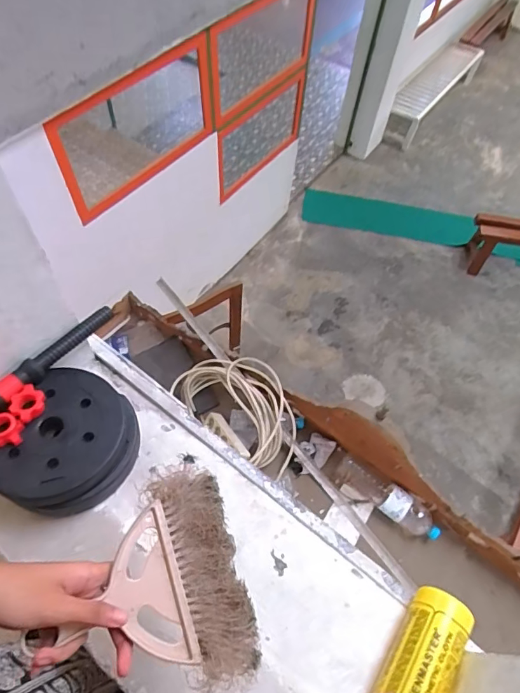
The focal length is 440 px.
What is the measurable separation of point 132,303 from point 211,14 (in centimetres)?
113.1

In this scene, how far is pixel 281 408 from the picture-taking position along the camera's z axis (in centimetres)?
125.8

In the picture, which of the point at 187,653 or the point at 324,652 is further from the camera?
the point at 324,652

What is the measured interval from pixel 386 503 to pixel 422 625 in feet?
2.309

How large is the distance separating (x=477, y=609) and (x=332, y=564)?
874 millimetres

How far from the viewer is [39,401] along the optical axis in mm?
575

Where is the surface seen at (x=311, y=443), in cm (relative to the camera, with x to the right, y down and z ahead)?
(15.0, 28.3, 130.1)

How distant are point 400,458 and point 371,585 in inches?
23.07

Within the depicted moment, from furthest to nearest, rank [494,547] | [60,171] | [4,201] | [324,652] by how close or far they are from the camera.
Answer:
[60,171], [494,547], [324,652], [4,201]

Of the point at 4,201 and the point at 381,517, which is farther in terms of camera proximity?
the point at 381,517

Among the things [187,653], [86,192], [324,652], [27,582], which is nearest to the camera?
[27,582]

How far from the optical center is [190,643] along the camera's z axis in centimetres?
35.5

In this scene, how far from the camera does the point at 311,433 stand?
1.311 metres

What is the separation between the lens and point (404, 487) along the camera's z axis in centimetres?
119.8

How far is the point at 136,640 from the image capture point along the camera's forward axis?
1.130 ft

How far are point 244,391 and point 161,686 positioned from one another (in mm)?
862

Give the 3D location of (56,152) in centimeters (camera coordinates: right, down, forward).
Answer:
(-80.5, -76.7, 175.9)

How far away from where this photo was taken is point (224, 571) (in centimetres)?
38.5

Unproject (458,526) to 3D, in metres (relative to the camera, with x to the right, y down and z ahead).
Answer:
(0.523, 0.476, 1.176)

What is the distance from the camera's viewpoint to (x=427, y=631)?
49.3cm

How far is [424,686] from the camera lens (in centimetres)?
46.1

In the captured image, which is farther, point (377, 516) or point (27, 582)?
point (377, 516)

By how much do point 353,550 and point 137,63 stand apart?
6.086ft
